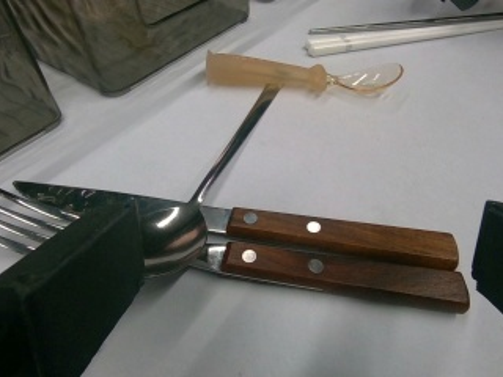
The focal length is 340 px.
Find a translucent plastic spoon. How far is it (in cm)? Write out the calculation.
Pixel: (233, 69)
Endpoints: (206, 68), (397, 80)
Span in pixels = √((397 - 206)² + (80 - 68)²) = 191 px
True span ≈ 13.6 cm
Depth = focal length · true span / span in pixels = 340 · 13.6 / 191 = 24.2 cm
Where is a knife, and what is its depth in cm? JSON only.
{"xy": [409, 247], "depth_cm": 14.1}
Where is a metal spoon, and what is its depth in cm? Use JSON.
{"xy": [173, 225], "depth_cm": 12.9}
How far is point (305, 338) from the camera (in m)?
0.128
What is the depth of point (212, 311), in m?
0.132
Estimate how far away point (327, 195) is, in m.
0.174
